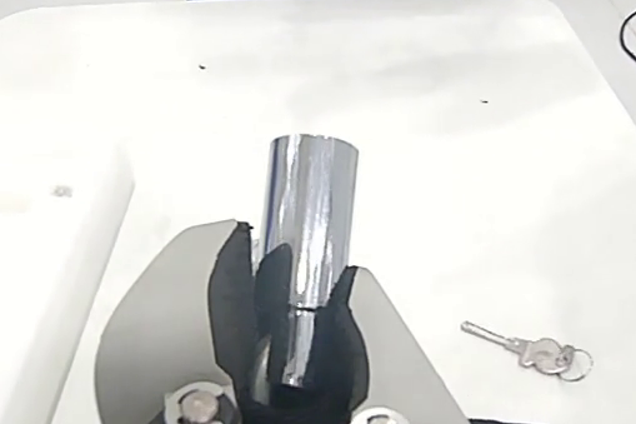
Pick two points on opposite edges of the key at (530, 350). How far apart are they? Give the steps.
Real size ≈ 7.4 cm
Endpoints: (460, 327), (590, 371)
Apparent size = √((590 − 460)² + (371 − 327)²) = 137 px
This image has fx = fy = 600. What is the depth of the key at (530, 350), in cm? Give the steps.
Depth = focal length × real size ÷ apparent size = 600 × 7.4 ÷ 137 = 32.4 cm
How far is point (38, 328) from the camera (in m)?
0.312
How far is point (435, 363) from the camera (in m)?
0.333
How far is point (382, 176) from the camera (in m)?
0.438
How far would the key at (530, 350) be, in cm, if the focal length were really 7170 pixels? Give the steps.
Depth = focal length × real size ÷ apparent size = 7170 × 7.4 ÷ 137 = 387.3 cm
